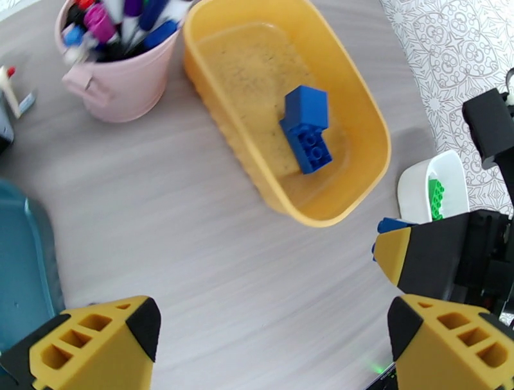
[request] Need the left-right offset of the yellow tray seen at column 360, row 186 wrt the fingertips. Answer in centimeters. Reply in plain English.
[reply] For the yellow tray seen at column 360, row 186: 9.8 cm right.
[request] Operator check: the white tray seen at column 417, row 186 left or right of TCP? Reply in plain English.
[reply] right
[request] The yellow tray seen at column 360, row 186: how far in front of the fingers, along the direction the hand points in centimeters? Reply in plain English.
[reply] Approximately 18.5 cm.
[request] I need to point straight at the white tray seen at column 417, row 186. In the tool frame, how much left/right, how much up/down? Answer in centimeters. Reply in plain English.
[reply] The in-plane displacement from the gripper axis to the white tray seen at column 417, row 186 amounts to 20.8 cm right and 6.2 cm down.
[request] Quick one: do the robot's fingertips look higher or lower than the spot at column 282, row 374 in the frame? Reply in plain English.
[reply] The robot's fingertips are higher in the frame.
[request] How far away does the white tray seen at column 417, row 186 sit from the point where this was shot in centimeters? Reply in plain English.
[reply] Roughly 32.7 cm from the viewpoint.
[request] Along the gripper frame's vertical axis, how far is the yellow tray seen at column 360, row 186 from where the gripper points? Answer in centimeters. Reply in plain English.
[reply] In the gripper frame, the vertical correction needed to align with the yellow tray seen at column 360, row 186 is 3.8 cm down.
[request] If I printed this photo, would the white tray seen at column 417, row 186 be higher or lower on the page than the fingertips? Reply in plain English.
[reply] In the photo, the white tray seen at column 417, row 186 appears higher than the fingertips.
